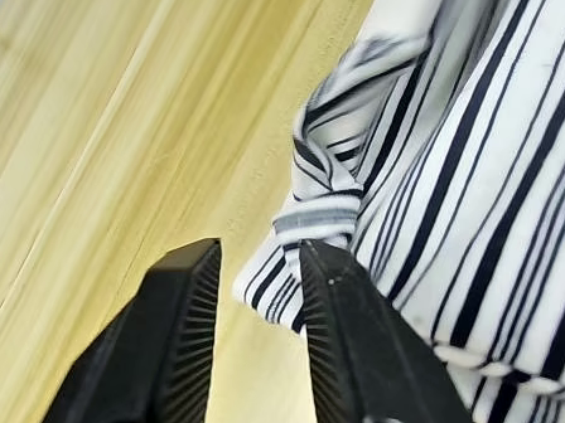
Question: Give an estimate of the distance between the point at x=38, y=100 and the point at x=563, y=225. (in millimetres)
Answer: roughly 396 millimetres

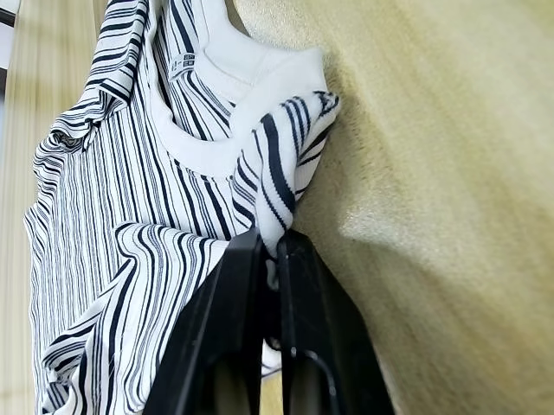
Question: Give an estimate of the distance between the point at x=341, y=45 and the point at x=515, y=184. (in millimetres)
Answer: roughly 69 millimetres

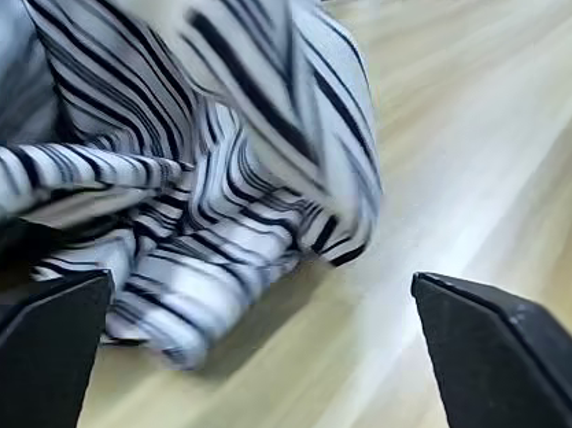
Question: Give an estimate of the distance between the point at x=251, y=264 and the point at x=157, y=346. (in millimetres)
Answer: roughly 39 millimetres

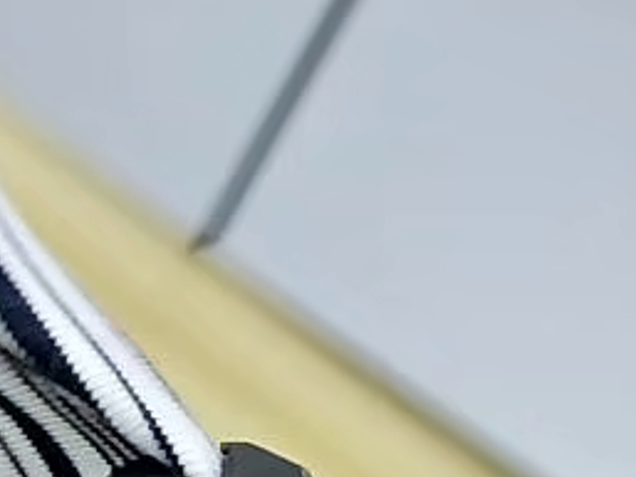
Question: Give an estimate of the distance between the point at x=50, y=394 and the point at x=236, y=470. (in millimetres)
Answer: roughly 23 millimetres

